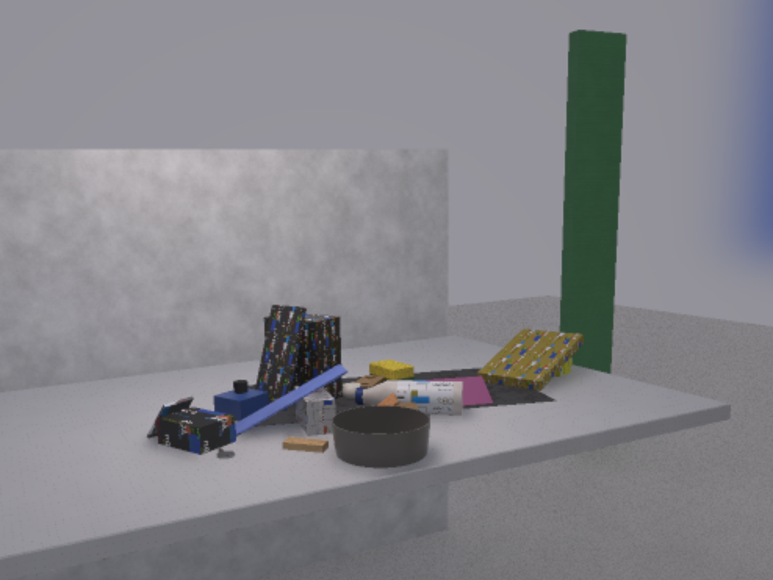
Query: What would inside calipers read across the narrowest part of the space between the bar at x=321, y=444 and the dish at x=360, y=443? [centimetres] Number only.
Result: 1.4
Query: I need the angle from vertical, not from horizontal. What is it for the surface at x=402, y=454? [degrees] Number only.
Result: 7
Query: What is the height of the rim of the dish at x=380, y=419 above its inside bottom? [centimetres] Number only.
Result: 4.6
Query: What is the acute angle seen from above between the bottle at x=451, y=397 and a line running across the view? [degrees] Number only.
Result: 7
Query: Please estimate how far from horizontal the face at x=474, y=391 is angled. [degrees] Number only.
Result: 32
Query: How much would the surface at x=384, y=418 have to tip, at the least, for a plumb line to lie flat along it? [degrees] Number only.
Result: 5
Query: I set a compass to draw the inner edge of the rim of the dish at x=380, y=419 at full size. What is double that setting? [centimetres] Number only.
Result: 14.5
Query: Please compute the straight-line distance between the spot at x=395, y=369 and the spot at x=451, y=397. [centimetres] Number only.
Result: 27.1
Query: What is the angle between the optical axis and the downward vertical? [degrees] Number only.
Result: 83
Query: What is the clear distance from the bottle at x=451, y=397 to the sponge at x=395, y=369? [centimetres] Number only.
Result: 18.2
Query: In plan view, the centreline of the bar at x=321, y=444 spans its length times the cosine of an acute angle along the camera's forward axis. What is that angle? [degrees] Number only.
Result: 74
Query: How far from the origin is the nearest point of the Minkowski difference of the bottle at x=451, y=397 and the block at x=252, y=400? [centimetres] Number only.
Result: 16.0
